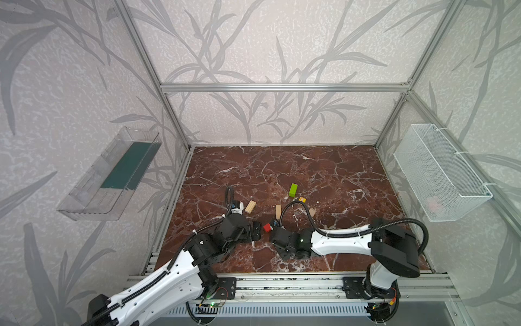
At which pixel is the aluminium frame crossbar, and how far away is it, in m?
(165, 87), 0.957 m
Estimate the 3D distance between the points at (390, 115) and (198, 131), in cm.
110.6
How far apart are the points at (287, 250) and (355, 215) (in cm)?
41.9
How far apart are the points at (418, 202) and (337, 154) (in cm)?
50.3
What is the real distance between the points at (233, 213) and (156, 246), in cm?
52.4
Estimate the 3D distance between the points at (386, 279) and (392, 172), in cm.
73.2
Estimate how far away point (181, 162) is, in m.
1.221
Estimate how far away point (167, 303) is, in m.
0.549
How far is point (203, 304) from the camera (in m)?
0.709
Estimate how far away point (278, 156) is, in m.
1.191
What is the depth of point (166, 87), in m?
0.959
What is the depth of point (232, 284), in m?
0.755
